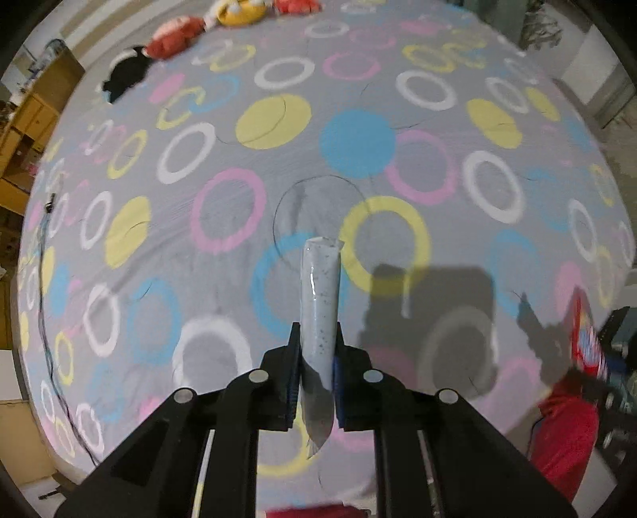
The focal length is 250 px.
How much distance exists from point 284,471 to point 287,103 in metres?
0.473

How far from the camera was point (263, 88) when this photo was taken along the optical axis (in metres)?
0.307

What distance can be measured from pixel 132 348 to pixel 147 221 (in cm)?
17.1

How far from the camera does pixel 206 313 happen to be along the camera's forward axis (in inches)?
9.49

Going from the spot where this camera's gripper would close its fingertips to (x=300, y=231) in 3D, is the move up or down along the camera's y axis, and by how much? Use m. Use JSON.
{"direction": "up", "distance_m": 0.073}

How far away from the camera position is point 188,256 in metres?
0.256

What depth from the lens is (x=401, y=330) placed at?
0.736 feet

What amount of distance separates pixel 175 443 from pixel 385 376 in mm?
71

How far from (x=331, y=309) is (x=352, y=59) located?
0.447 meters

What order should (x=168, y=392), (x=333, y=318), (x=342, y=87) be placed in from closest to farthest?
(x=333, y=318), (x=168, y=392), (x=342, y=87)

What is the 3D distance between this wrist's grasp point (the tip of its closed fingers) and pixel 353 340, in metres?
0.108

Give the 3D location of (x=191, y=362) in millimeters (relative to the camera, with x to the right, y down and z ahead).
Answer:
(-138, 105, 231)

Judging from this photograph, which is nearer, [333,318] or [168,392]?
[333,318]

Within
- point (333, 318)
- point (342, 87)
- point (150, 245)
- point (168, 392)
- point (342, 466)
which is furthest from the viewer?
point (342, 87)

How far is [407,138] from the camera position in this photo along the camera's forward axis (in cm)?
26.8

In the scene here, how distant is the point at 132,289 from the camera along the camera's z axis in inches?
10.04

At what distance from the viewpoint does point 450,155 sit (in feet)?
0.854

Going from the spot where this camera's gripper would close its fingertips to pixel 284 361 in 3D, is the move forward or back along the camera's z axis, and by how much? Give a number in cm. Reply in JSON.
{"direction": "back", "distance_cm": 4.2}

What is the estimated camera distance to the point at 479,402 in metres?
0.197

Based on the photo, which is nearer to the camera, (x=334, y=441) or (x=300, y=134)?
(x=334, y=441)

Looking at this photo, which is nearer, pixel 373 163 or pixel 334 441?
pixel 334 441

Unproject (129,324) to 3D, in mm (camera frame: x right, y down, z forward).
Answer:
(-245, 74, 246)

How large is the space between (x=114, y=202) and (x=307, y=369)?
41.1 centimetres

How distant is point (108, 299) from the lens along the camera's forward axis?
0.840 feet

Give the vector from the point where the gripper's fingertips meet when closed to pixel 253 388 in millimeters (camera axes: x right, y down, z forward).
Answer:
(-20, 5, -59)

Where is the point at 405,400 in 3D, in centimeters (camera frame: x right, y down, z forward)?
(2.8, 4.1, 6.4)

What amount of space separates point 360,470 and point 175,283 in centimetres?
29.8
